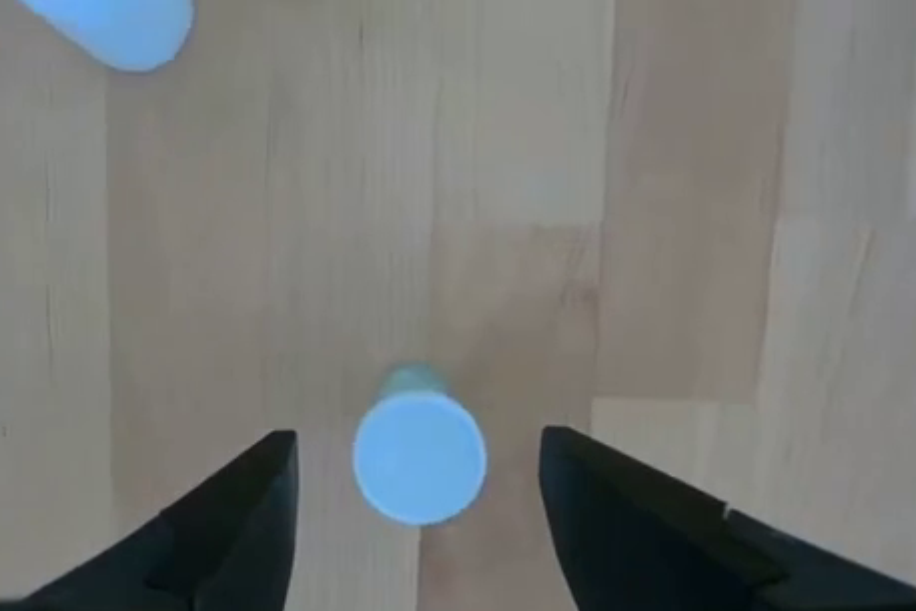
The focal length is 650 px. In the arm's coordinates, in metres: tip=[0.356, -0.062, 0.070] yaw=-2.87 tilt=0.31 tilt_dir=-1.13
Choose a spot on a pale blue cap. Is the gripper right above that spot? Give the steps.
Pale blue cap: pixel (417, 443)
Where the gripper would land: (423, 445)
Error right in the picture ≈ -0.001 m
Error up in the picture ≈ 0.000 m
Picture right, in the arm's axes = (cos(yaw), sin(yaw)) = (cos(-2.87), sin(-2.87)) = (-0.963, -0.268)
Picture up, in the arm's axes = (-sin(yaw), cos(yaw)) = (0.268, -0.963)
Move = error right · picture right + error up · picture up = -0.001 · (-0.963, -0.268) + 0.000 · (0.268, -0.963) = (0.001, 0.000) m
Target = tip + move = (0.356, -0.062) + (0.001, 0.000) = (0.357, -0.062) m
Length of the move = √(0.001² + 0.000²) = 0.001 m
Lined up (within 0.02 m)? 0.001 < 0.02, so yes
